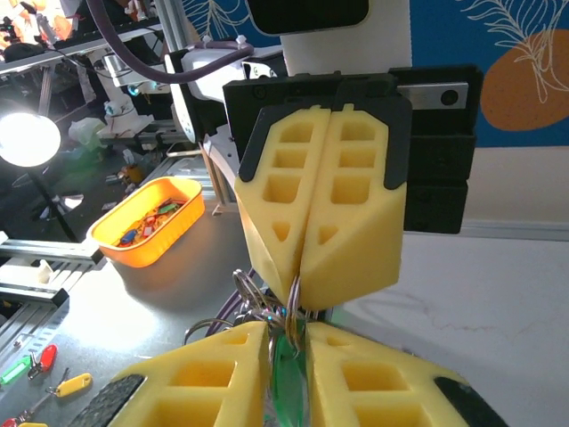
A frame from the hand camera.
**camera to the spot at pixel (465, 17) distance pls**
That's 52.1 centimetres.

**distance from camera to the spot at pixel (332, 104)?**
Close to 12.1 centimetres.

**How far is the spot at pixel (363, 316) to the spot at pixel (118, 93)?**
109.8 centimetres

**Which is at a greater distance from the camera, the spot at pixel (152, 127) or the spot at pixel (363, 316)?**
The spot at pixel (152, 127), by depth.

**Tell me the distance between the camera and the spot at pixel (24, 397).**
Looks like 50.5 centimetres.

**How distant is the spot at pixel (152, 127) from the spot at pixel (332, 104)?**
Somewhere around 126.3 centimetres.

